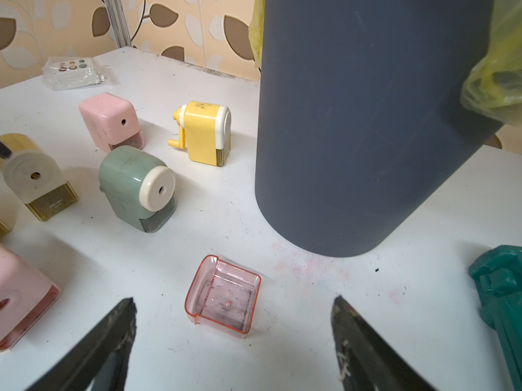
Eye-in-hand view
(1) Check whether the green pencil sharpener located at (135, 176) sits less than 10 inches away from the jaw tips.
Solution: yes
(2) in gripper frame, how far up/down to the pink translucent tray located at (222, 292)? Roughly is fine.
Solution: In the gripper's own frame, the vertical correction needed to align with the pink translucent tray located at (222, 292) is 4 inches down.
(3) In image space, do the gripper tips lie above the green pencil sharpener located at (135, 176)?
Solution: No.
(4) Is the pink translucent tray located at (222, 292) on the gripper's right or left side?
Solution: Looks like left.
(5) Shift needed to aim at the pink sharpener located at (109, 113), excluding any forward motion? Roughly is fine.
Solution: 7 inches left and 1 inch up should do it.
